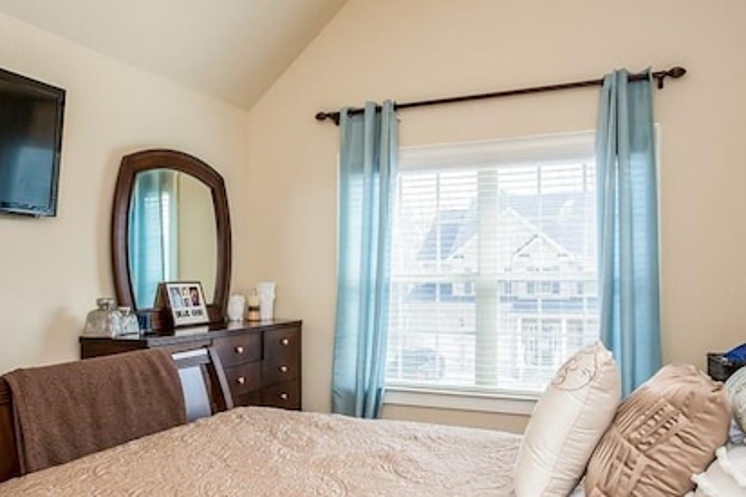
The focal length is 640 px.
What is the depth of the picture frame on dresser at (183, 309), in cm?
379.5
